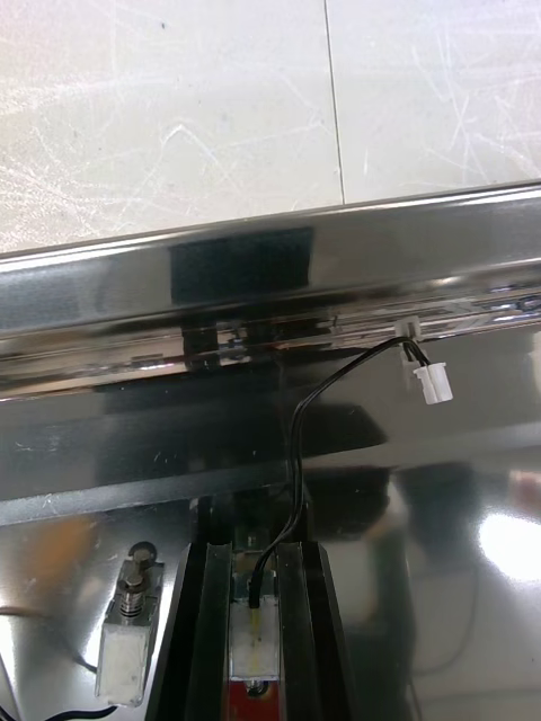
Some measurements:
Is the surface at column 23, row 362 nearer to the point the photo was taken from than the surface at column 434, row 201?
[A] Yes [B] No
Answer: B
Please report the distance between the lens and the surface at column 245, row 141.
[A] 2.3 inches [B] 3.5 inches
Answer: B
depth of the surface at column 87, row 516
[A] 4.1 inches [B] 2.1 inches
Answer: A
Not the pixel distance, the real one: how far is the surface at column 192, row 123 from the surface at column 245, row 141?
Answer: 0.4 inches
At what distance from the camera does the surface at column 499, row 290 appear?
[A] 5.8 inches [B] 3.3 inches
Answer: B
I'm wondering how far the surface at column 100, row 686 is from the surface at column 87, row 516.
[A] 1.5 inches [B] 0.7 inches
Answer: A
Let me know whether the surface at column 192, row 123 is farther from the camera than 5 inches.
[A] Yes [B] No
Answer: B
